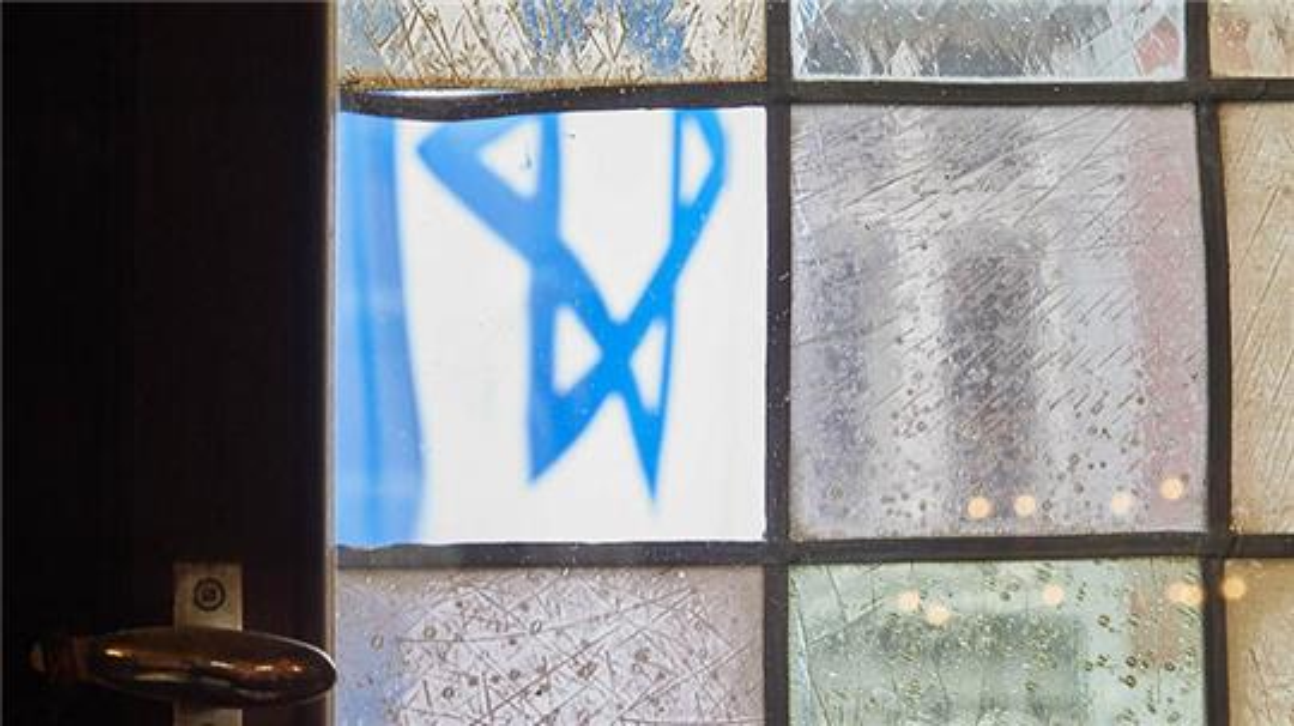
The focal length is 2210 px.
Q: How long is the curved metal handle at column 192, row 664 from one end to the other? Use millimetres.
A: 115 mm
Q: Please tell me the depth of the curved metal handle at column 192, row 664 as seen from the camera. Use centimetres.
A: 83.3 cm
